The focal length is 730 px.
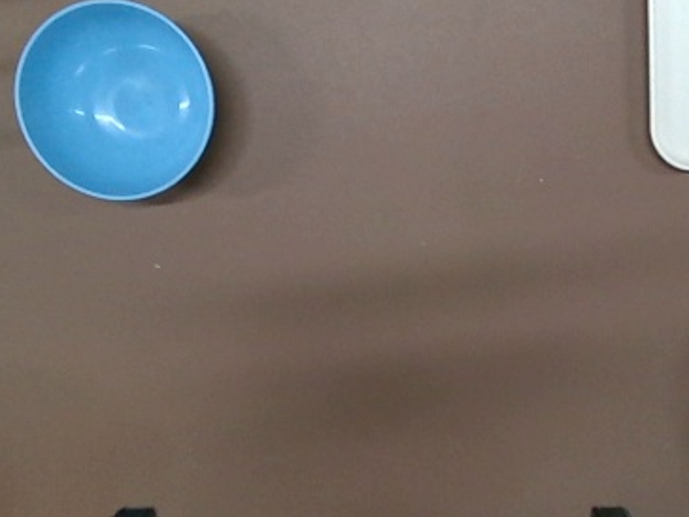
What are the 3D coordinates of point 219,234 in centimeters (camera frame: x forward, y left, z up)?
(57.1, 9.3, 1.8)

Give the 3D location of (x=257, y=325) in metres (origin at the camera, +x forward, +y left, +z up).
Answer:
(0.582, 0.066, -0.052)

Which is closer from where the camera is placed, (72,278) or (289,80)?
(289,80)

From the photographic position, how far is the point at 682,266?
21.22 inches

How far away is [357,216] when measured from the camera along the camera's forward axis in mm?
558

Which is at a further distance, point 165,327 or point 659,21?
point 165,327

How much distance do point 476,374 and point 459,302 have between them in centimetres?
6.0

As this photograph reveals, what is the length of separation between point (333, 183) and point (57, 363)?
0.262 meters

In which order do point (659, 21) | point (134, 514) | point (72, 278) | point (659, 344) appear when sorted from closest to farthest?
point (134, 514)
point (659, 21)
point (659, 344)
point (72, 278)

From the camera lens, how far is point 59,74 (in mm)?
531

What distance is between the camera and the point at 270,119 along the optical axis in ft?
1.809

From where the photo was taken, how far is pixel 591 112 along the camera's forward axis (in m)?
0.525

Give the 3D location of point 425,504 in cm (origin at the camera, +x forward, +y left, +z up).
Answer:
(59.5, -6.7, -20.1)

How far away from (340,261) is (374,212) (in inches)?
1.82

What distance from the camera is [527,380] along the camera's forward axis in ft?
1.862

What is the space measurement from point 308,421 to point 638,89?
1.185ft

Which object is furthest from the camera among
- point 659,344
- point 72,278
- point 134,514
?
point 72,278

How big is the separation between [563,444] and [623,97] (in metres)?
0.276

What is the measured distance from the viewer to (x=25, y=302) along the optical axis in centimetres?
59.7

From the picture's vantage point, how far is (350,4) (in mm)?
530

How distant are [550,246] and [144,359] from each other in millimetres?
329

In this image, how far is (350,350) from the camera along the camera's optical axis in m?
0.578
